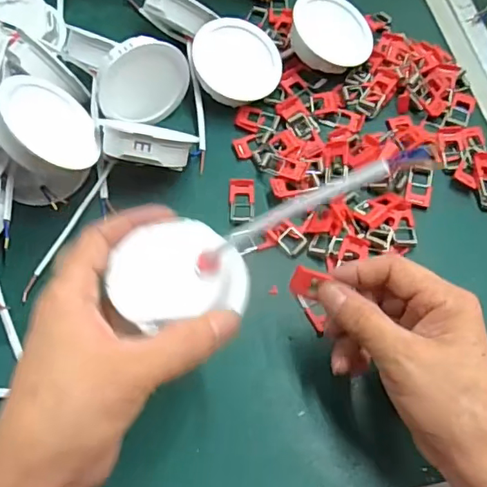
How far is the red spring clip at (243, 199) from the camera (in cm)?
38.4
